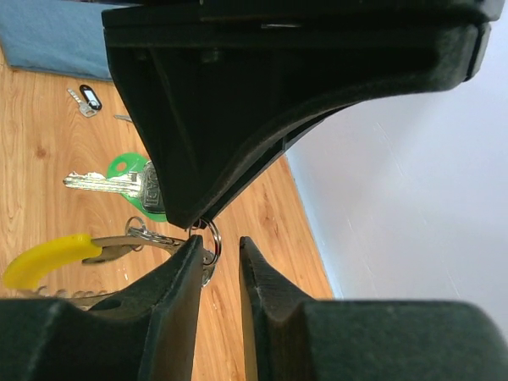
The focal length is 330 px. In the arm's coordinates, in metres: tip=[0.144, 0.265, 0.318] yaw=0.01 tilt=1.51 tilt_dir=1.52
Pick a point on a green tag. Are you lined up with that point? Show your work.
Green tag: pixel (132, 164)
Spot straight below the gripper: (24, 349)
Error right in the image: about -0.043 m (measured parallel to the ground, though from here the point appears right of the landing spot)
Error up in the image: about 0.028 m
Image right, in the arm's axes = (cos(yaw), sin(yaw)) = (cos(0.01), sin(0.01)) = (1.000, 0.010)
Image up, in the arm's axes = (-sin(yaw), cos(yaw)) = (-0.010, 1.000)
Move = error right * image right + error up * image up = -0.043 * (1.000, 0.010) + 0.028 * (-0.010, 1.000) = (-0.043, 0.028) m
New position = tip + move = (0.144, 0.265) + (-0.043, 0.028) = (0.101, 0.293) m
Length of the move = sqrt((-0.043)^2 + 0.028^2) = 0.051 m
Lined up (within 0.02 m)? 0.051 >= 0.02, so no
